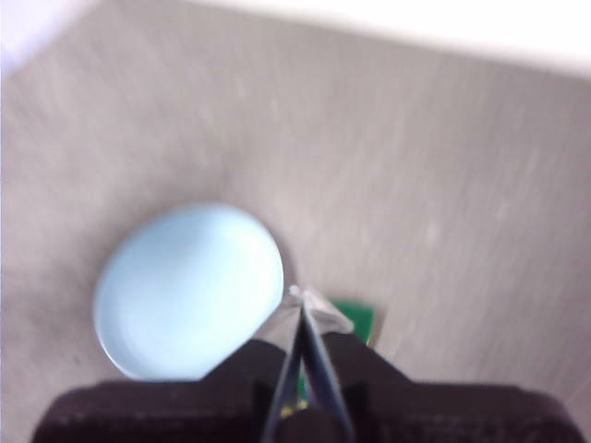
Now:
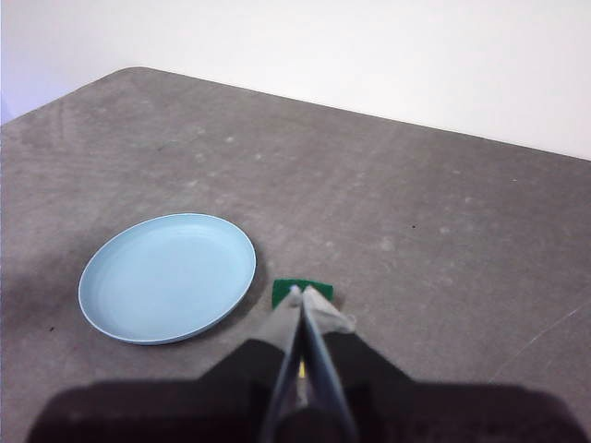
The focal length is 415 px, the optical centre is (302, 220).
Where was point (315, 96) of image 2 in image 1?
[338, 23]
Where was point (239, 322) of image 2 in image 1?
hidden
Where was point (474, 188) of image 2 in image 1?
[539, 147]
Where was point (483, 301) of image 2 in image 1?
[550, 309]
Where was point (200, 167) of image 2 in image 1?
[212, 138]
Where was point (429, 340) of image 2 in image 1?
[487, 363]
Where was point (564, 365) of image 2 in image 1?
out of view
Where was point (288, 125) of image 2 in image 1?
[308, 68]
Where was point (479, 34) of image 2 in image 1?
out of view
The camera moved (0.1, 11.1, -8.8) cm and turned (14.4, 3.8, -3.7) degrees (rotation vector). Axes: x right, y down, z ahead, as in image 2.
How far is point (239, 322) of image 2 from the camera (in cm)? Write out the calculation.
Same point in image 1: hidden, so can't triangulate
Estimated depth ≈ 46.1 cm
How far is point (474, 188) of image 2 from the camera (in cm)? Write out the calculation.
Same point in image 1: (539, 147)
Lens distortion: small
With the camera's turn undone = (539, 147) rotated by (-14.4, -3.8, 3.7) degrees = (503, 267)
Parallax in y = 267 − 188 = 79 px
Pixels from centre = 267 − 220 = 47 px
Depth = (focal length × move down − pixels from centre × move ahead) / parallax = (415 × 11.1 − 47 × (-8.8)) / 79 = (4606.5 − (-413.6)) / 79 = 5020.1 / 79 = 63.5 cm
